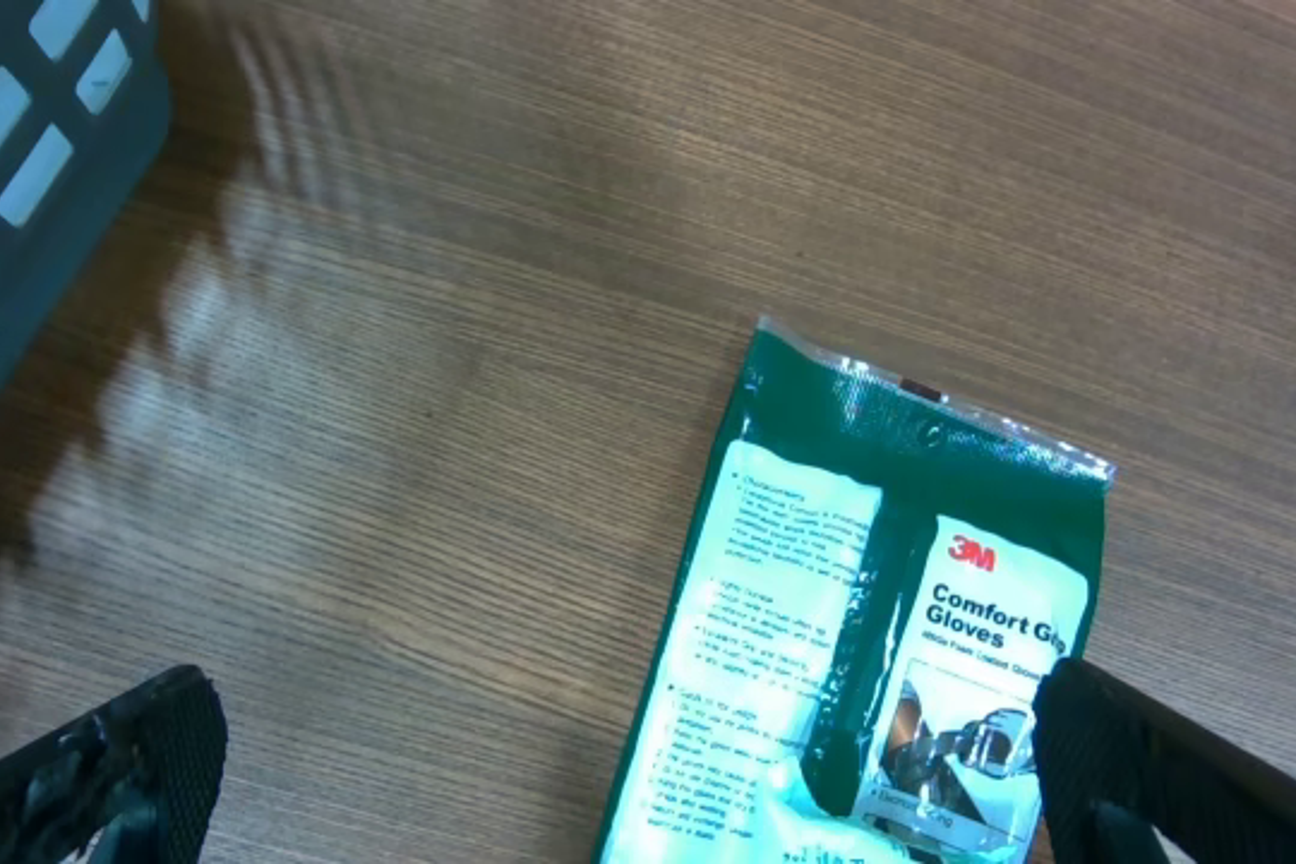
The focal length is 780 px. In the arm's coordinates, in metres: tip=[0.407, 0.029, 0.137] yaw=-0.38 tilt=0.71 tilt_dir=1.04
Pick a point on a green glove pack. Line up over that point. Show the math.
Green glove pack: at (894, 649)
Spot straight below the gripper: (565, 658)
Gap right in the image ≈ 0.099 m
Gap up in the image ≈ 0.004 m
Image right, in the arm's axes = (cos(yaw), sin(yaw)) = (cos(-0.38), sin(-0.38)) = (0.929, -0.371)
Image up, in the arm's axes = (-sin(yaw), cos(yaw)) = (0.371, 0.929)
Move = gap right × image right + gap up × image up = 0.099 × (0.929, -0.371) + 0.004 × (0.371, 0.929) = (0.093, -0.033) m
New position = tip + move = (0.407, 0.029) + (0.093, -0.033) = (0.500, -0.004) m
Distance to move = √(0.093² + (-0.033)²) = 0.099 m
Lined up already (within 0.02 m)? 0.099 ≥ 0.02, so no
